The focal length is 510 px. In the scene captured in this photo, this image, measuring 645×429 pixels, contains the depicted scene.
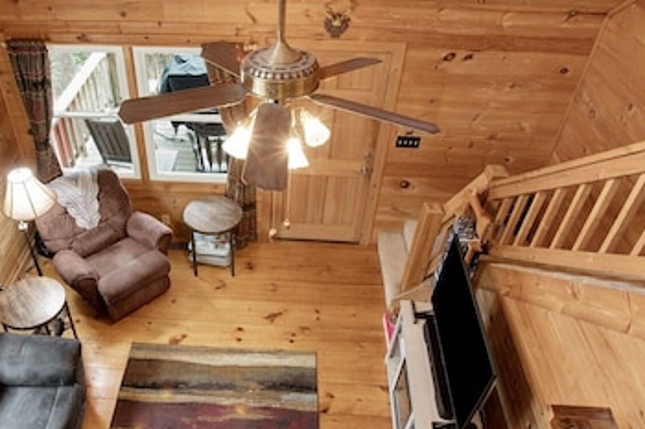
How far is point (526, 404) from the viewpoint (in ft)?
8.98

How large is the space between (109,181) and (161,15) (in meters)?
1.41

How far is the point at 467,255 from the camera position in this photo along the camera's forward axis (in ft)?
11.0

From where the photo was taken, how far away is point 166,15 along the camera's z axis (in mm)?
3813

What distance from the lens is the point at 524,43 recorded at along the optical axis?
4061 millimetres

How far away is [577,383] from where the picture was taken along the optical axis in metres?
2.33

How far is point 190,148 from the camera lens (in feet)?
17.7

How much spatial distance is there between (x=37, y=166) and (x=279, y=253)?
2.28 meters

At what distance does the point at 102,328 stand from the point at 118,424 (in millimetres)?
906

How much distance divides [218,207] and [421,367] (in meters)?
2.25

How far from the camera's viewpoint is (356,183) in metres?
4.70

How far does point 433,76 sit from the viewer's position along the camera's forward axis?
4152 mm

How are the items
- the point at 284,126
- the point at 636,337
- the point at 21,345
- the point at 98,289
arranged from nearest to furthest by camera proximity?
the point at 284,126 → the point at 636,337 → the point at 21,345 → the point at 98,289

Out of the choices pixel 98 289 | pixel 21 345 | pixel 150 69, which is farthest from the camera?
pixel 150 69

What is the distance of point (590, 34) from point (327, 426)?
10.9 feet

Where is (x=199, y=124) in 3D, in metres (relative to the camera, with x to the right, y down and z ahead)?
(-1.15, -0.83, 4.70)

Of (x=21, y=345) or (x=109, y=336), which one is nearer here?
(x=21, y=345)

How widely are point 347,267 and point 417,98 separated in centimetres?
157

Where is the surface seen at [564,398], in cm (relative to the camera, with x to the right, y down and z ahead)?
(106, 83, 242)

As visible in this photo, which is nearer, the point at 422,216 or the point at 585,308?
the point at 585,308

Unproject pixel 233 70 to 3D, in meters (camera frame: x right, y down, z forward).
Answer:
(-0.32, -0.49, 1.79)

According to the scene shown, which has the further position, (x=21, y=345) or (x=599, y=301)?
(x=21, y=345)

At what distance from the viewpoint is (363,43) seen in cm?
393
